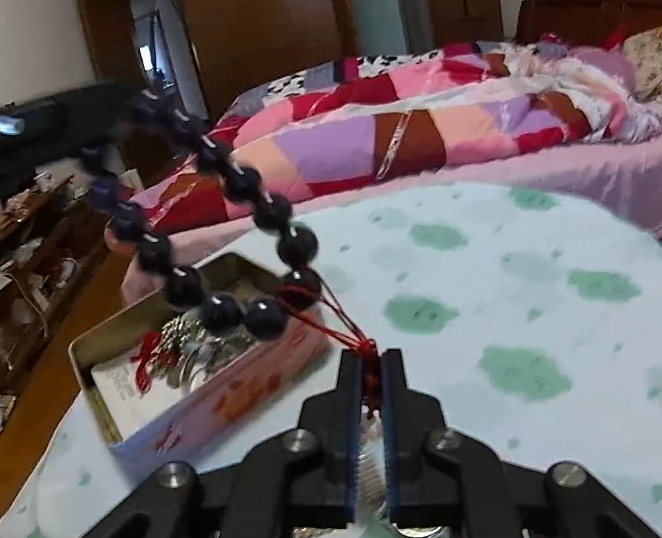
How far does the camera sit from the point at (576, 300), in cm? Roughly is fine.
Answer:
roughly 29 centimetres
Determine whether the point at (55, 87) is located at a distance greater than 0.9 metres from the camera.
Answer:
yes
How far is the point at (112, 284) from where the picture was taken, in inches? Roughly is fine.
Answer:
roughly 74 inches
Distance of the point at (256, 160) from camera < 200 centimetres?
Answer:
yes
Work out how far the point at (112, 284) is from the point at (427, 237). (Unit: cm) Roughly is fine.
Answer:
roughly 191 centimetres
